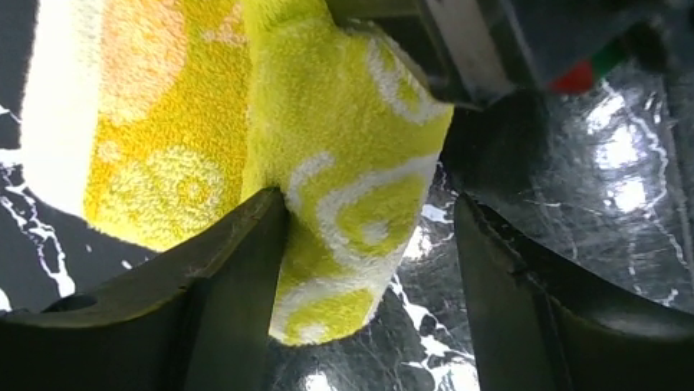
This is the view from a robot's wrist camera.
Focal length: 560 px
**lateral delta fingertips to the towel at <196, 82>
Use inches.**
left 1.8 in

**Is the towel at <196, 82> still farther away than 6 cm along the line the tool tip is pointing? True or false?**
false

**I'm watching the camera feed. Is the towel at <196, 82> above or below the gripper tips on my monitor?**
above

